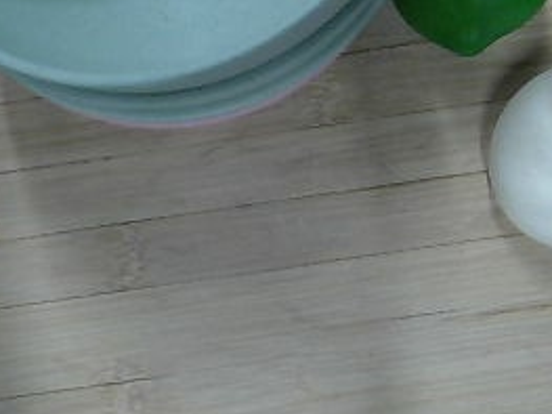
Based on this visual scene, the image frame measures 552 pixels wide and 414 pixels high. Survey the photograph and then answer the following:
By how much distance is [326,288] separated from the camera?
32.4 centimetres

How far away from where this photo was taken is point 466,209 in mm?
327

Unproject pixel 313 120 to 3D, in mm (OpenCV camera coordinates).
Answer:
(12, -28, 323)

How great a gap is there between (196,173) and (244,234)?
0.026 meters

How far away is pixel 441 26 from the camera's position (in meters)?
0.292

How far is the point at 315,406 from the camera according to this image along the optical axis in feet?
1.066

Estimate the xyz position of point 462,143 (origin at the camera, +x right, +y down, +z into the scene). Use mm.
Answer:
(61, -21, 326)

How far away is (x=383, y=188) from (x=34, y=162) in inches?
4.54

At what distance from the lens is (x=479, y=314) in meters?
0.328

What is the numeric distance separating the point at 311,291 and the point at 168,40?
108mm

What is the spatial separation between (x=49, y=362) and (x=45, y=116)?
8.2 centimetres

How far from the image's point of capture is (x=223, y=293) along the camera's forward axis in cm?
32.2

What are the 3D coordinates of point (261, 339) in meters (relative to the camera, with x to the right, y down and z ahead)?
(-0.005, 0.044, 0.323)

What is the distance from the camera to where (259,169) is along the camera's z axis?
32.2cm

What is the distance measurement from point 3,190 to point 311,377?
0.394 feet

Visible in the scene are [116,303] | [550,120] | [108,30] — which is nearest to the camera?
[108,30]

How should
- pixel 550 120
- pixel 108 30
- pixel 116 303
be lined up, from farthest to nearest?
1. pixel 116 303
2. pixel 550 120
3. pixel 108 30

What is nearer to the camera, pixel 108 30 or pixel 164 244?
pixel 108 30

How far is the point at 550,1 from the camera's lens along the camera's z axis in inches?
12.88

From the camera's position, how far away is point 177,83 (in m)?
0.208

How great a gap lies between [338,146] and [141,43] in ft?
0.306

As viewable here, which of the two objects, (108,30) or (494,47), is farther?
(494,47)
